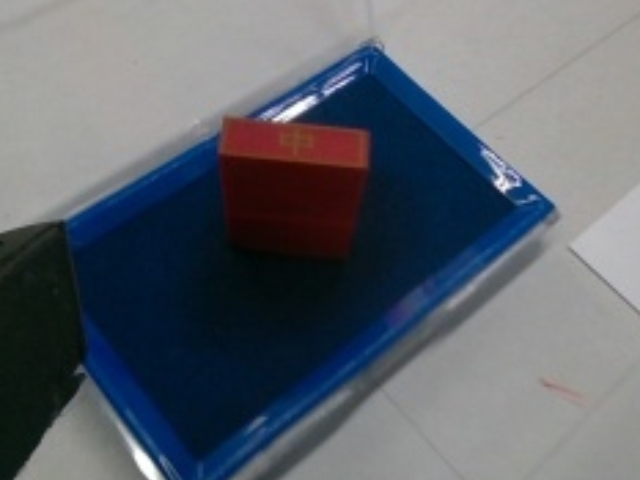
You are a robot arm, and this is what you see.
Is the red block's width under 2 centimeters? Answer: No
How far from the camera would you say the blue tray is? (Unit: cm) Leave out the unit. Answer: 15.5
How far is the red block at pixel x=292, y=163 from the blue tray at pixel x=232, y=333? (Unit: cm) Leave out the unit. Answer: 4.7
